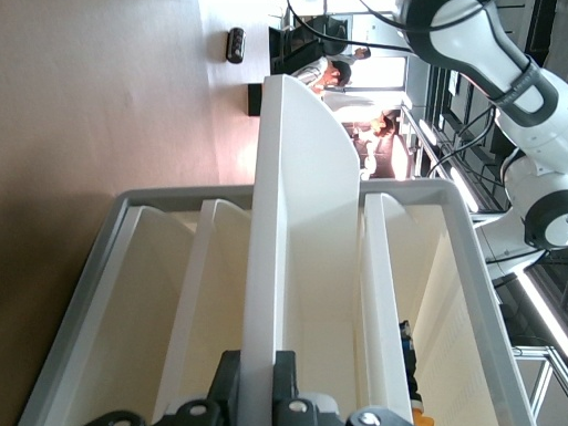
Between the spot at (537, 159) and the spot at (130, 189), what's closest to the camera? the spot at (130, 189)
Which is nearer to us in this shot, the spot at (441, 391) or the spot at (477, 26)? the spot at (441, 391)
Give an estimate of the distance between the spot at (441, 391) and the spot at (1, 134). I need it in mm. about 348 mm
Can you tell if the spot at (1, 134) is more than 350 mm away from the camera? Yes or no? no
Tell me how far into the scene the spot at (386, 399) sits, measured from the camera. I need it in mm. about 233 mm
